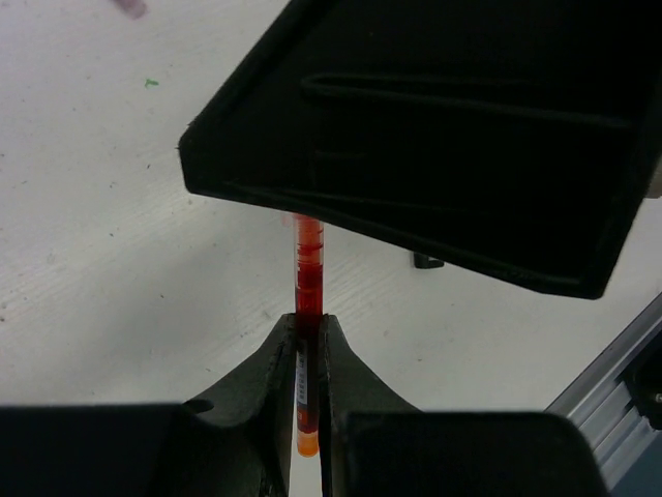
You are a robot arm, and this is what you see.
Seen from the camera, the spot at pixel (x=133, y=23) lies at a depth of 0.245 m.
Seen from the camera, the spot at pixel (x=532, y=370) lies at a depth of 0.351 m.
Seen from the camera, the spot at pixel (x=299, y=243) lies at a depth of 0.130 m.
